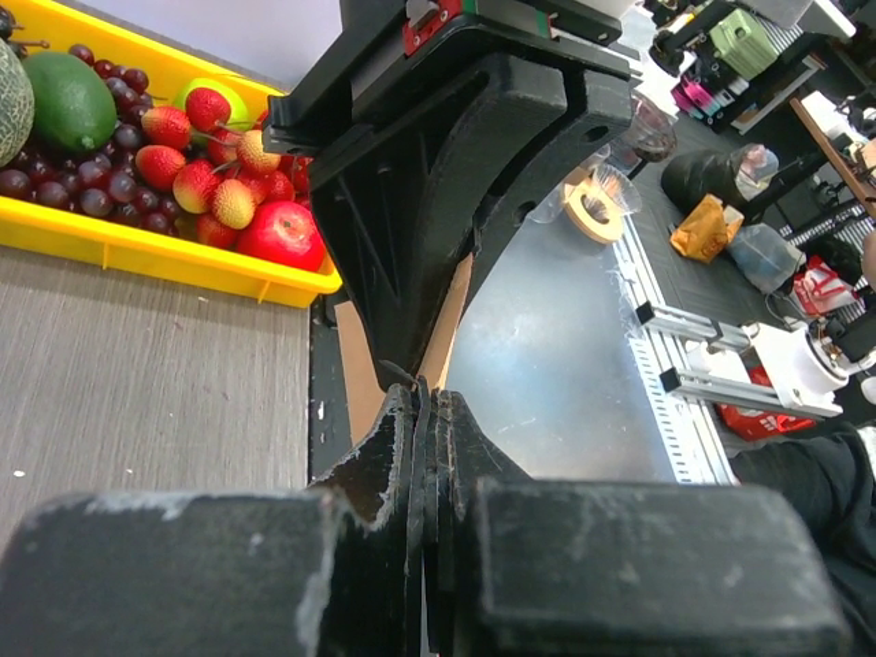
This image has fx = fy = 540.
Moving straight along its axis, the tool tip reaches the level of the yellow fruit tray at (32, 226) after 22.5 centimeters.
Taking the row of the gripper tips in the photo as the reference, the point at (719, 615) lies below it.
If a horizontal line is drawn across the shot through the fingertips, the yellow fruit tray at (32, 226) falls above it.
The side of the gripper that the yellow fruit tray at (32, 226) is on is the left.
